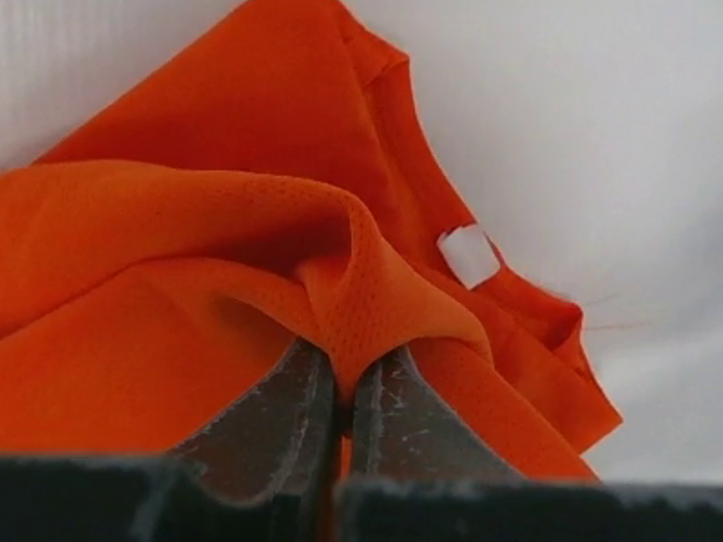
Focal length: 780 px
Would you say the spot at 584,412 lies more than 170 mm from where the camera is? Answer: Yes
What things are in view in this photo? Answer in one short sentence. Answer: An orange garment with a small white tag, a white surface beneath it, and the dark jaws of a gripper.
What is the depth value of the white neck label at 466,254 in mm? Answer in a sentence. Answer: The white neck label at 466,254 sits 293 mm from the camera.
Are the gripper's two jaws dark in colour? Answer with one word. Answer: Yes
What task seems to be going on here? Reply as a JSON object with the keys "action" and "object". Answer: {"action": "grasping", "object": "orange garment"}
Let me know the depth of the spot at 499,238. (in mm) Answer in a sentence. Answer: Measured from the camera, the spot at 499,238 is 307 mm away.
Range to the cloth at 169,281 in mm? Answer in a sentence. Answer: The distance between the lens and the cloth at 169,281 is 171 mm.
